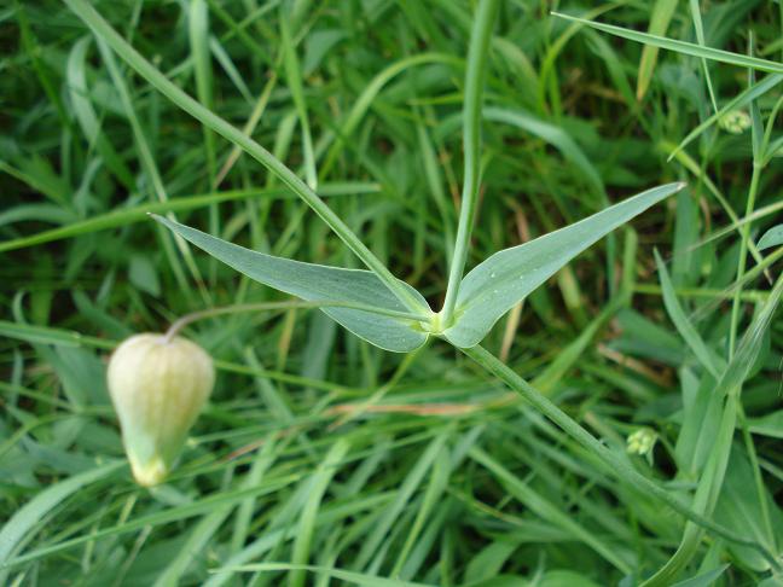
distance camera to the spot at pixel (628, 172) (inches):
10.2
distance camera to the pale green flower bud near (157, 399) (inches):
7.9
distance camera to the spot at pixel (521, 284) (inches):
6.3
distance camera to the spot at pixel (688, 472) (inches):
7.8
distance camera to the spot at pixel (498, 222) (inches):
10.7
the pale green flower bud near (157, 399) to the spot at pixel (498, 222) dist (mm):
98
